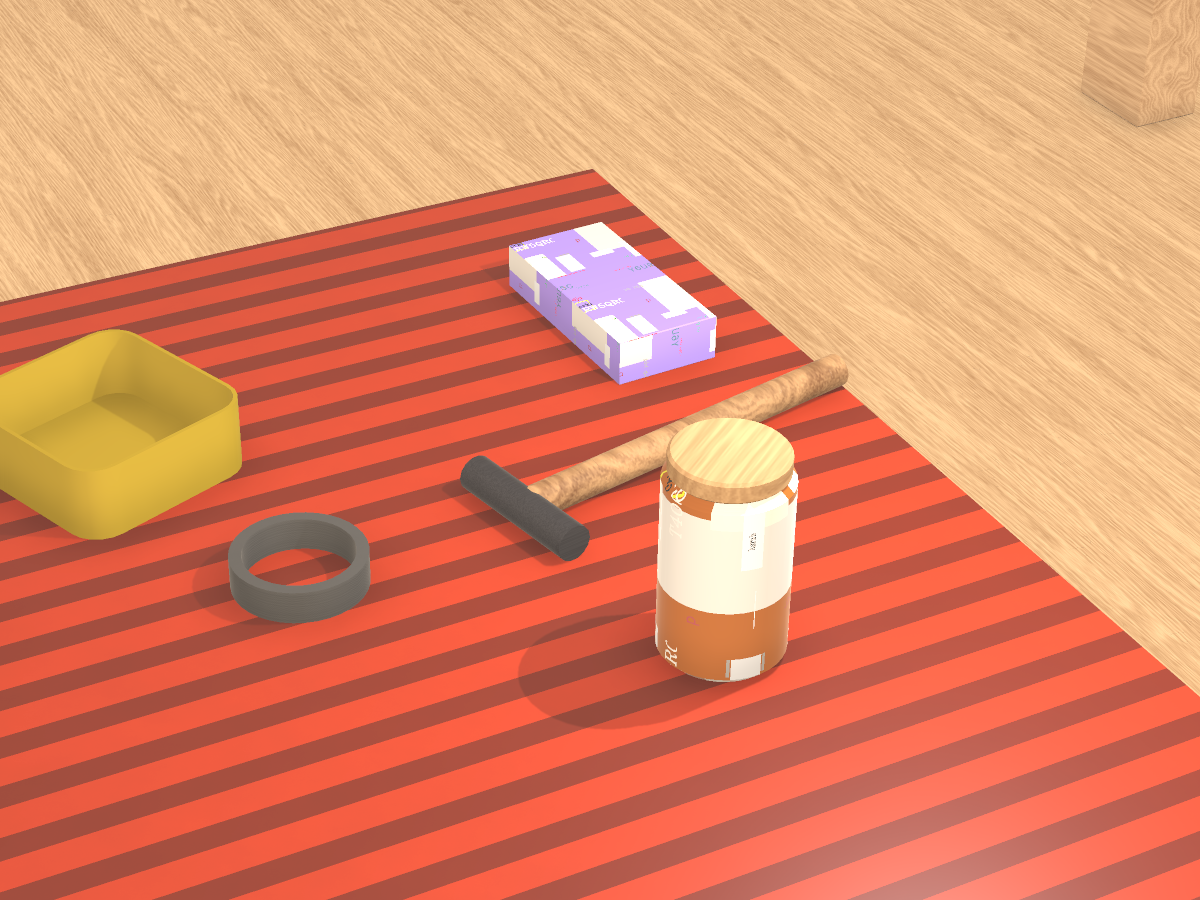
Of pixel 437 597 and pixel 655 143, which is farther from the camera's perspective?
pixel 655 143

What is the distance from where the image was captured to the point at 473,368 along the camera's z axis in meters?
1.944

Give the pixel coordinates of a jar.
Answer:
(725, 549)

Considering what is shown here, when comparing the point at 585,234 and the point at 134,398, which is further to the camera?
the point at 585,234

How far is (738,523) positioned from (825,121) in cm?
281.8

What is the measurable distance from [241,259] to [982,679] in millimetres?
758

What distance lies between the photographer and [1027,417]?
3521 mm

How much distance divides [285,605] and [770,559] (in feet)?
1.054

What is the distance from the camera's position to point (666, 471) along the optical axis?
1584mm

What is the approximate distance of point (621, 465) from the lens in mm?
1797

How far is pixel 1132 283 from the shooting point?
3.842m

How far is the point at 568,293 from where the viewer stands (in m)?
1.968

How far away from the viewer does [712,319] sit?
1942mm

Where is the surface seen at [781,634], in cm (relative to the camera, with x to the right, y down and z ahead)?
(11.5, 11.6, 162.5)

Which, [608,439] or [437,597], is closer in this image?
[437,597]

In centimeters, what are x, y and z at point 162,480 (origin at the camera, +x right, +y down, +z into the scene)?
(-30.0, 2.1, 176.4)

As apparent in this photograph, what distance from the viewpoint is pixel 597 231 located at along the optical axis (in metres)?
2.053

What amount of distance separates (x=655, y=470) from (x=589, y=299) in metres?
0.190
